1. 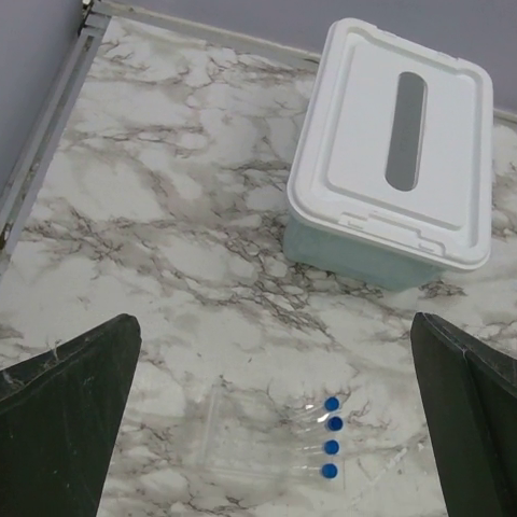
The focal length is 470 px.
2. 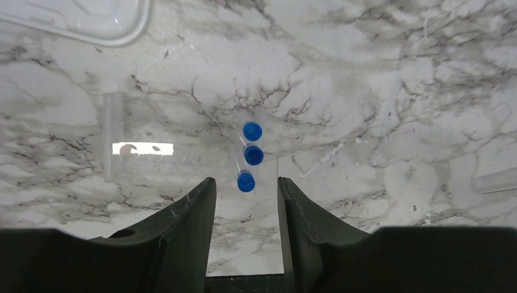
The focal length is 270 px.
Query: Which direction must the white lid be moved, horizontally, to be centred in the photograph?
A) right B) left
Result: A
